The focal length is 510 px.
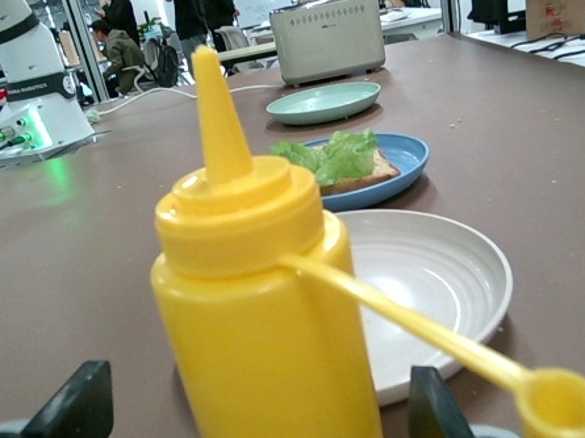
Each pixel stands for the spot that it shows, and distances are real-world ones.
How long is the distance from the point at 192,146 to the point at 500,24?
1.152 metres

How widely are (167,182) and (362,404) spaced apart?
582 millimetres

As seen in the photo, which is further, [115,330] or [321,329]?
[115,330]

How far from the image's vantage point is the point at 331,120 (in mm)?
808

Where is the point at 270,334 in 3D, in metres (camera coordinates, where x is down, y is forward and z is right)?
(0.023, 0.104, -0.004)

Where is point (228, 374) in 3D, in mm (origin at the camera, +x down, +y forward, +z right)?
(32, 107, -13)

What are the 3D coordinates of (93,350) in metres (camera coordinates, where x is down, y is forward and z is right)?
(0.087, 0.341, -0.131)

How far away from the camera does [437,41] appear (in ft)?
4.836

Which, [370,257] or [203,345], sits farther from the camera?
[370,257]

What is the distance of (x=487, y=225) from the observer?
391mm

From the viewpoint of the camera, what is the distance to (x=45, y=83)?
101.0 cm

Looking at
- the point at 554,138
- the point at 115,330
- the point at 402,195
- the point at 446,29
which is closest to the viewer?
the point at 115,330

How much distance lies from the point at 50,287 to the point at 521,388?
1.442ft

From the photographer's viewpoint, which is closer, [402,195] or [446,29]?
[402,195]

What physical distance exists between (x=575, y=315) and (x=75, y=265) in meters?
0.407

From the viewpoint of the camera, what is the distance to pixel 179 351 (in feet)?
0.370

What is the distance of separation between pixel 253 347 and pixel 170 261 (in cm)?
2.5

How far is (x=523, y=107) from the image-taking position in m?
0.668

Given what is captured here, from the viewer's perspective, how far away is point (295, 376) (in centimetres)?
10.8

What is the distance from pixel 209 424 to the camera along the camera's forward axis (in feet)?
0.384

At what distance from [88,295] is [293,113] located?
1.583ft

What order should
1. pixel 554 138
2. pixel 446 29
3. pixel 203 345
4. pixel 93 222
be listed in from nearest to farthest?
pixel 203 345 → pixel 554 138 → pixel 93 222 → pixel 446 29

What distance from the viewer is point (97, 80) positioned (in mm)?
1715
